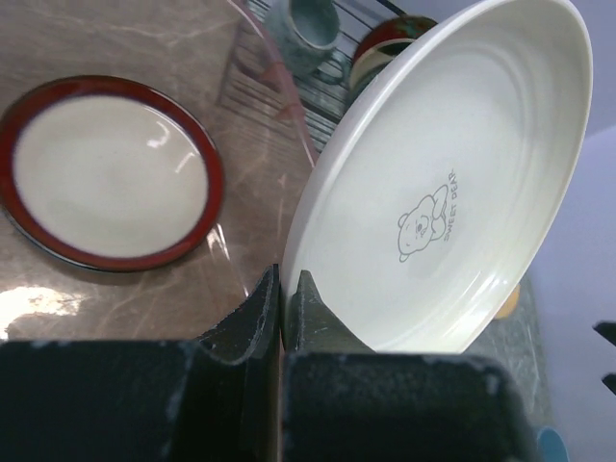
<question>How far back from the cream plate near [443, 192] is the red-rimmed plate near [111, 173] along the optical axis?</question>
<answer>That's about 16.8 cm.</answer>
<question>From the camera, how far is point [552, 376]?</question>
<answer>That's 73.1 cm.</answer>
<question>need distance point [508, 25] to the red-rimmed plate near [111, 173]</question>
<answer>Estimated: 34.2 cm.</answer>
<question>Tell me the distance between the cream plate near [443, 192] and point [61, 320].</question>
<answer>roughly 33.2 cm</answer>
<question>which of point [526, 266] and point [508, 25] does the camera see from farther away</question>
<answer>The more distant is point [526, 266].</answer>
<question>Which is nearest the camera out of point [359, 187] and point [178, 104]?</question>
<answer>The closer one is point [359, 187].</answer>
